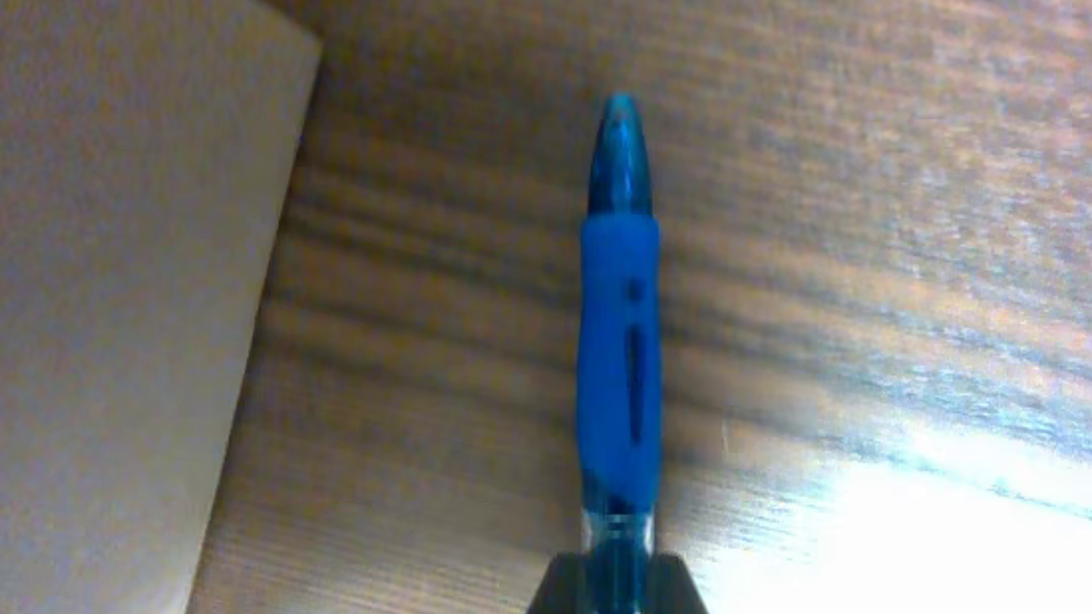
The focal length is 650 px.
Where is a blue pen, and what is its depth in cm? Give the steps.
Pixel: (619, 348)
Edge pixels: (577, 401), (659, 401)
Apparent size = 659 - 577 = 82 px
Physical size ≈ 1.2 cm
Depth = focal length · physical size / apparent size = 650 · 1.2 / 82 = 9.5 cm
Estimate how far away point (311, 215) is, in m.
0.100
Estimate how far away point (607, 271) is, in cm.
9.0
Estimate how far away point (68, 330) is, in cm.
6.9
